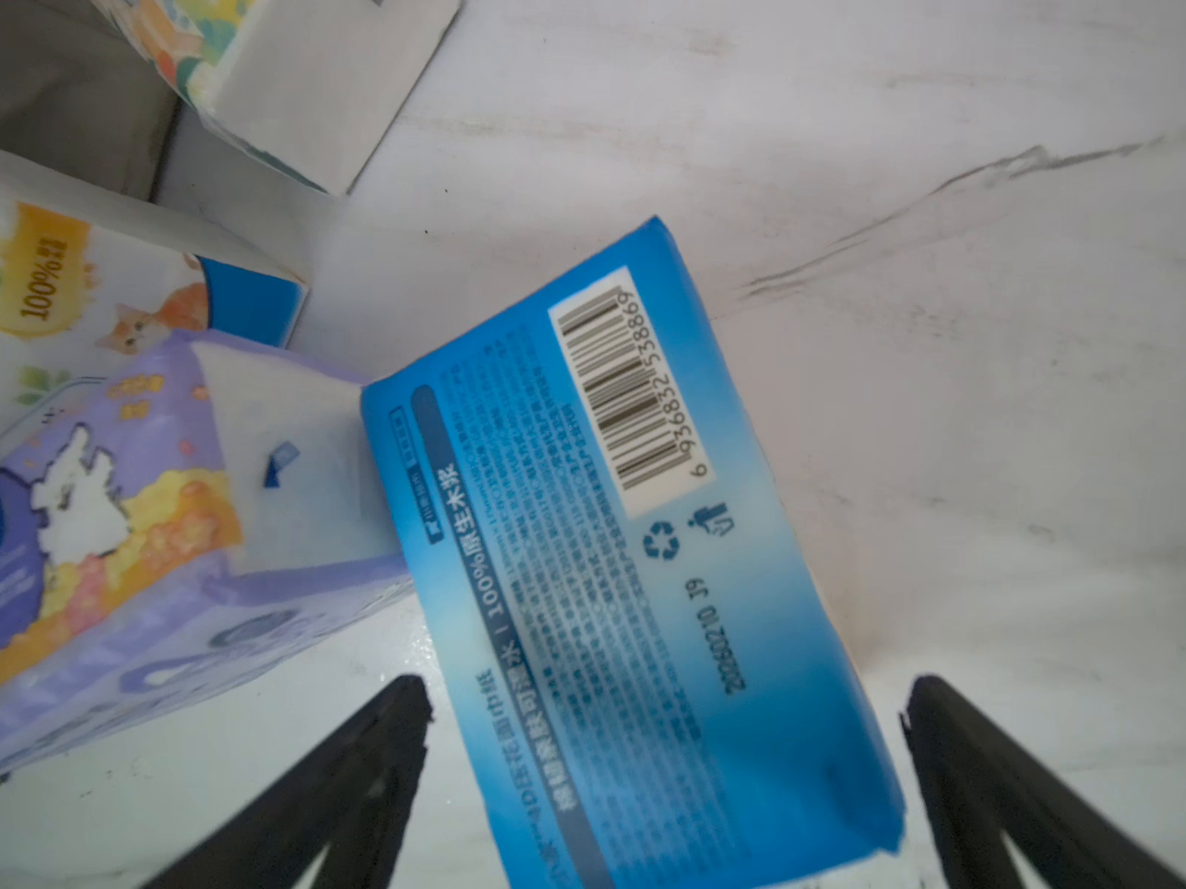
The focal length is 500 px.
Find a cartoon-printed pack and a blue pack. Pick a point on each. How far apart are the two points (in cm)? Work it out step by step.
Cartoon-printed pack: pixel (184, 541), depth ~ 9.6 cm
Blue pack: pixel (668, 727), depth ~ 9.9 cm
Difference in the image plane ~ 10.0 cm
Depth difference = 9.9 - 9.6 = 0.3 cm
Distance = sqrt(difference in the image plane**2 + depth difference**2) = sqrt(10.0**2 + 0.3**2) = 10.0 cm
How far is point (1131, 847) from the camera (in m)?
0.058
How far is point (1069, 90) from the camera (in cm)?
14.6
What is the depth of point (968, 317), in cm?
15.2
